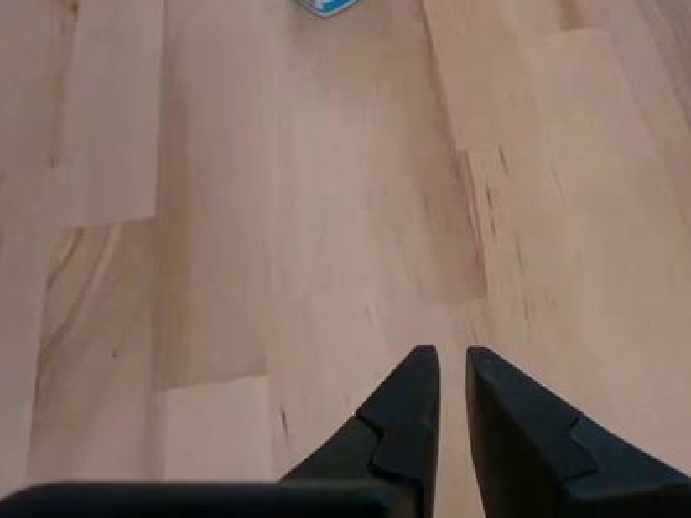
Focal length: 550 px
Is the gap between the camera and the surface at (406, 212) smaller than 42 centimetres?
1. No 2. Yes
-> 2. Yes
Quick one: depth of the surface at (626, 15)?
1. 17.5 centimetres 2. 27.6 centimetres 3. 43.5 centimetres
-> 2. 27.6 centimetres
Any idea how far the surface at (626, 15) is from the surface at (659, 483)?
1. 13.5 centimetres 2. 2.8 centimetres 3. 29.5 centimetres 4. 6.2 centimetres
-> 3. 29.5 centimetres
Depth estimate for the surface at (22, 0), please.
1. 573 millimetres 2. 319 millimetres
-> 2. 319 millimetres
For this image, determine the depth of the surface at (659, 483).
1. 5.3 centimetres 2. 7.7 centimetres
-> 1. 5.3 centimetres
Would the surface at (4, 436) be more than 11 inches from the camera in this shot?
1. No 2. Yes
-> 1. No
